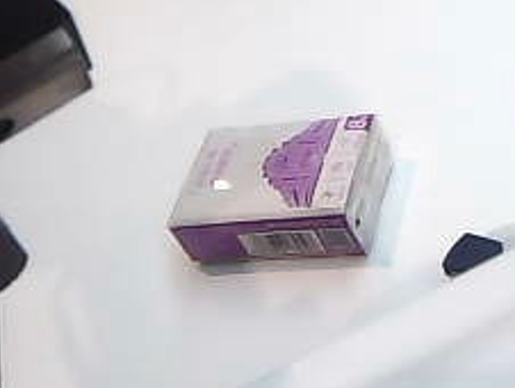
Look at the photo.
Question: Is the purple-and-white box at x=295, y=188 more than 3 inches in width? Return a boolean.
Answer: False

Question: If I'm looking through this camera, how far away is the purple-and-white box at x=295, y=188?
Answer: ~15.2 inches.

